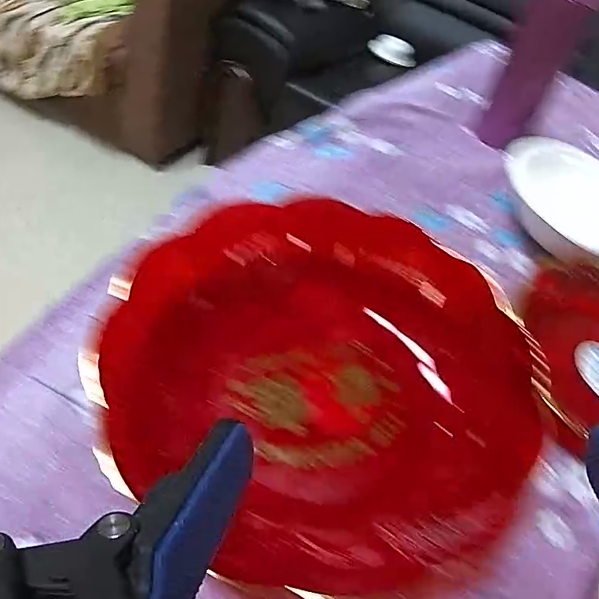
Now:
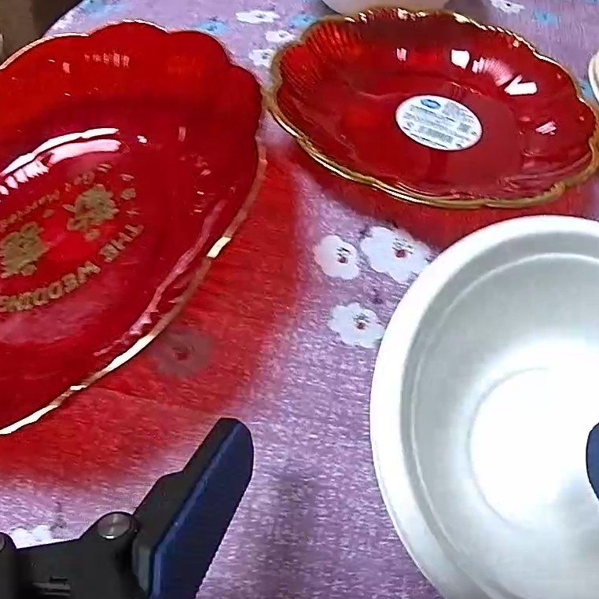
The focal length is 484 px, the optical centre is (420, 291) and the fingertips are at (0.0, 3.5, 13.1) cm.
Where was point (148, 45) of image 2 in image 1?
[432, 267]
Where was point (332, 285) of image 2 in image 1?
[539, 496]
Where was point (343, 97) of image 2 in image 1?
[548, 335]
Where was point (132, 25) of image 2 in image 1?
[413, 229]
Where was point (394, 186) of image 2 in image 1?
[581, 429]
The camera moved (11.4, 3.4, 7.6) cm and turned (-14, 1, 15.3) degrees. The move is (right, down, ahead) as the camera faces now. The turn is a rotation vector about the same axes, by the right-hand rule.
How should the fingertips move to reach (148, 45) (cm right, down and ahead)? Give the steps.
Same point in image 1: (432, 267)
Lens distortion: too large to triangulate
Depth by eye: about 18.2 cm
Right of the camera: about -12.9 cm
Down from the camera: about -11.7 cm
From the fingertips = (right, down, depth) - fingertips = (-12.9, -11.7, 18.2) - (0.0, 3.5, 13.1) = (-12.9, -15.2, 5.1) cm
Would the fingertips close on that exact spot? no
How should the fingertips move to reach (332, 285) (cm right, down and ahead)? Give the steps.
Same point in image 1: (539, 496)
Lens distortion: too large to triangulate
Depth by eye: about 17.9 cm
Right of the camera = (x - centre x) * depth / focal length = (332 - 420) * 17.9 / 484 = -3.3 cm
Down from the camera = (y - centre y) * depth / focal length = (285 - 291) * 17.9 / 484 = -0.2 cm
From the fingertips = (right, down, depth) - fingertips = (-3.3, -0.2, 17.9) - (0.0, 3.5, 13.1) = (-3.3, -3.7, 4.8) cm
Would the fingertips close on that exact spot? no
